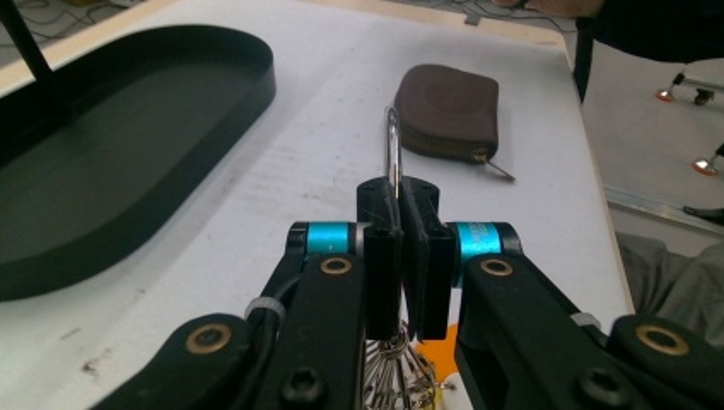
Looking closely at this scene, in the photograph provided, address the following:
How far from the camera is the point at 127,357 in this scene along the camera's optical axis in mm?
174

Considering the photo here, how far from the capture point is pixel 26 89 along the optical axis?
0.27 meters

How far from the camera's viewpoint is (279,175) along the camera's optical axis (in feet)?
0.88

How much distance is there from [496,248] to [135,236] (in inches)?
8.07

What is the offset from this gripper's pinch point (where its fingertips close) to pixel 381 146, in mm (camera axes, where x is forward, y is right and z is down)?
(189, 6, -53)

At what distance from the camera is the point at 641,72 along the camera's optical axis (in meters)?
1.88

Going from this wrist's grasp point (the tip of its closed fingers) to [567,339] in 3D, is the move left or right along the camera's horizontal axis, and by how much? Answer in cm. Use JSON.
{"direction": "right", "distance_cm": 2.0}

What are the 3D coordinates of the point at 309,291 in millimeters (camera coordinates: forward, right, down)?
(67, -9, 16)

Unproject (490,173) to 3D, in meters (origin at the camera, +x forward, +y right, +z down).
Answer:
(0.287, 0.101, -0.023)

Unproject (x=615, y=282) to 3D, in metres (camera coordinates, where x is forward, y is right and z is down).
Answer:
(0.223, 0.155, 0.048)

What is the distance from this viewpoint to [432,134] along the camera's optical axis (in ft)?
0.91

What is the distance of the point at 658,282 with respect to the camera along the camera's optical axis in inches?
12.75

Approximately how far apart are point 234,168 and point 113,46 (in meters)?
0.18

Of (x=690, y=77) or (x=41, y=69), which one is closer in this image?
(x=41, y=69)

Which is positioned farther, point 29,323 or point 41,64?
point 41,64

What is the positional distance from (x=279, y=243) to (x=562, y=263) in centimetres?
17.7

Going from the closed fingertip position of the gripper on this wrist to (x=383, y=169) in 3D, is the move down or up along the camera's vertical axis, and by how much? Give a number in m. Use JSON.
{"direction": "up", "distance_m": 0.032}

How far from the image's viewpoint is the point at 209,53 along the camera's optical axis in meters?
0.38

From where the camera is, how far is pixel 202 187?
0.26 m

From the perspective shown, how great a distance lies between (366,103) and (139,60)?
22.3 cm

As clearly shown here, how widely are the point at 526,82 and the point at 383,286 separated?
0.39 m

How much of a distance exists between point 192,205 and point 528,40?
0.47m

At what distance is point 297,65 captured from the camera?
38.9cm

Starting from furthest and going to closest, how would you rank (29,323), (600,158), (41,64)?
(600,158) → (41,64) → (29,323)

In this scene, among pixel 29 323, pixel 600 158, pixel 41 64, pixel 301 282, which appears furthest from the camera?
pixel 600 158

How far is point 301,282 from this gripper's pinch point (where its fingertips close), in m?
0.05

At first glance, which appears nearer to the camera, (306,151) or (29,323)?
(29,323)
